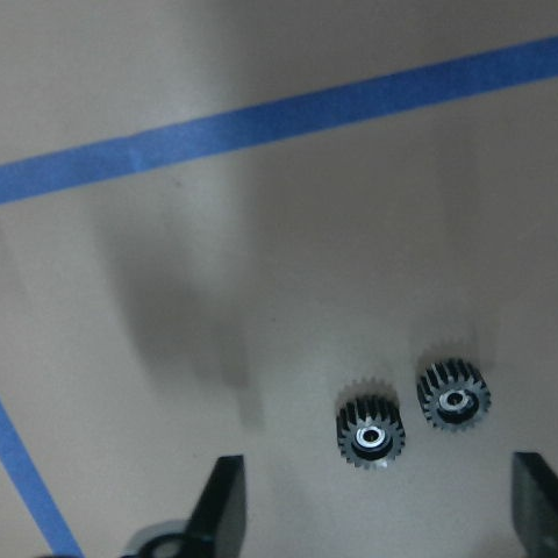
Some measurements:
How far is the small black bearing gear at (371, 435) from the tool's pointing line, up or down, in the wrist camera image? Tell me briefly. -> Target offset 0.5 centimetres up.
